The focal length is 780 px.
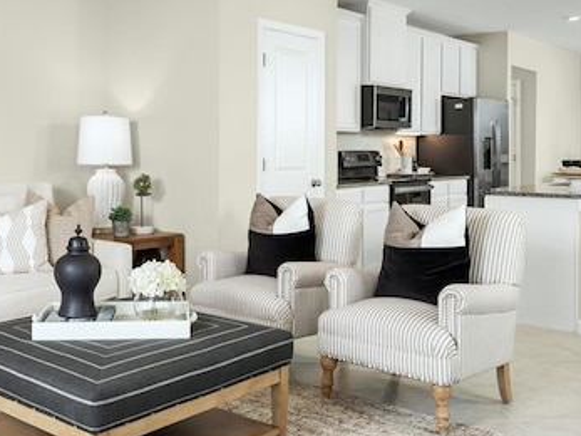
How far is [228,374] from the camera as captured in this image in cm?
265

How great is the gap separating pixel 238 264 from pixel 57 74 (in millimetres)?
1940

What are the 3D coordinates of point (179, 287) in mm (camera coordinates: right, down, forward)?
(-443, 278, 3105)

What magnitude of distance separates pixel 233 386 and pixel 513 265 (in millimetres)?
1544

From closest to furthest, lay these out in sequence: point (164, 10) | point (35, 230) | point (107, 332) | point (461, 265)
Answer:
point (107, 332) < point (461, 265) < point (35, 230) < point (164, 10)

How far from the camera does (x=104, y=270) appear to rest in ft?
14.2

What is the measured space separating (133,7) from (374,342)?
10.4 feet

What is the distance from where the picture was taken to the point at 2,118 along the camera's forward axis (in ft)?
15.8

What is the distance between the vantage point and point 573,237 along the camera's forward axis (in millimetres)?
5199

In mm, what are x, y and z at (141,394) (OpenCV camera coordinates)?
(-450, 534, 2322)

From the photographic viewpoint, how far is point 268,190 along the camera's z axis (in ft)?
17.7

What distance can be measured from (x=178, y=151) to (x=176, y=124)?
0.18m

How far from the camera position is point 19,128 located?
194 inches

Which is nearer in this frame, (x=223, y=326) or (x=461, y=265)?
(x=223, y=326)

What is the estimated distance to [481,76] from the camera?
29.7ft

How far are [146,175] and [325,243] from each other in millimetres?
1606

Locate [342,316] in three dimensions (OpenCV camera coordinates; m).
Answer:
(0.23, 0.43, 3.47)

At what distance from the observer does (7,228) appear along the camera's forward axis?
4157 mm

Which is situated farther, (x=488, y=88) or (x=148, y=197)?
(x=488, y=88)

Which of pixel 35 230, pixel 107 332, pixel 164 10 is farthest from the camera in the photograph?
pixel 164 10

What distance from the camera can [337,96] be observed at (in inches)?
244

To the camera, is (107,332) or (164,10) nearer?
(107,332)

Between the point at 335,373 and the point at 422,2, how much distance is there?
4.17 metres
